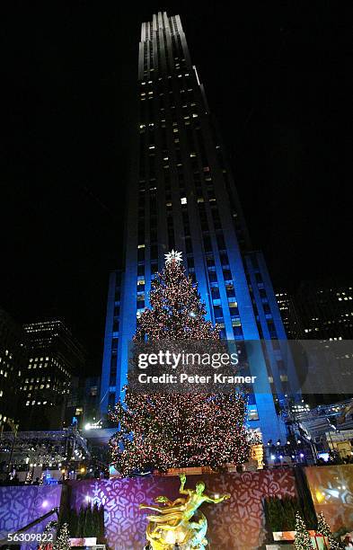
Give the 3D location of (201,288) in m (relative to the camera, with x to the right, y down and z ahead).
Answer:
(2.79, 1.45, 35.22)

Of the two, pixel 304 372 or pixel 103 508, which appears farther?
pixel 304 372

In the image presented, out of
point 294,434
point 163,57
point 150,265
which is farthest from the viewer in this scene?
point 163,57

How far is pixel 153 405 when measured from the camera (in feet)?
42.8

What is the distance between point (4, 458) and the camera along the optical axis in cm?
2230

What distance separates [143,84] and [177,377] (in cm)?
6023

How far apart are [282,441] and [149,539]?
2395cm

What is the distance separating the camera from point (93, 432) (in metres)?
29.4

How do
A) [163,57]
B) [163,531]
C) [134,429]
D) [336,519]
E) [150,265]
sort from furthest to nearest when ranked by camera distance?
[163,57]
[150,265]
[134,429]
[336,519]
[163,531]

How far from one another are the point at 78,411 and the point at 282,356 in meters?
30.9

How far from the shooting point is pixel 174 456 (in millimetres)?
12391

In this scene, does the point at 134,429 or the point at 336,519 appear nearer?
the point at 336,519

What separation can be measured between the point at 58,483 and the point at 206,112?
52.7 m

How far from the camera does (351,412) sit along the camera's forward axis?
600 inches

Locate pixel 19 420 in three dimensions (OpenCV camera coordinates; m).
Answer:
(-37.48, 34.59, 75.56)

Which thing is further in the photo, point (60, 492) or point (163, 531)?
point (60, 492)

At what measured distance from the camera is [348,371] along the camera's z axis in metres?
63.7

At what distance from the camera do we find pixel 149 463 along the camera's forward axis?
1265 centimetres

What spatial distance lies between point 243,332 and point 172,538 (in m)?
26.2

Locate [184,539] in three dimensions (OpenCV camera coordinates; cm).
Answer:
(19, 629, 753)

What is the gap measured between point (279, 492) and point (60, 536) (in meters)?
6.54

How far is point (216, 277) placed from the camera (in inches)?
1455

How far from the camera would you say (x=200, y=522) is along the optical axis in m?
7.84
